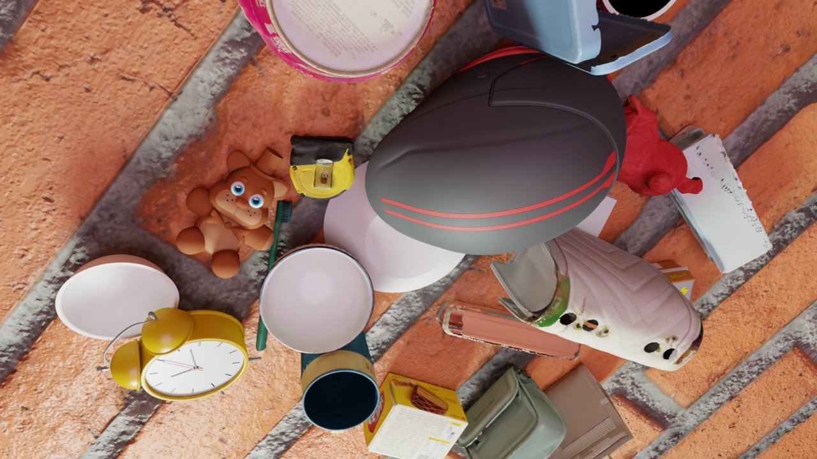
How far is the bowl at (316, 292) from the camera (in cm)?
62.9
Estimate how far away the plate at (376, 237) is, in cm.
63.8
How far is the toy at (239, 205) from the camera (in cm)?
57.6
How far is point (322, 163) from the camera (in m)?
0.569
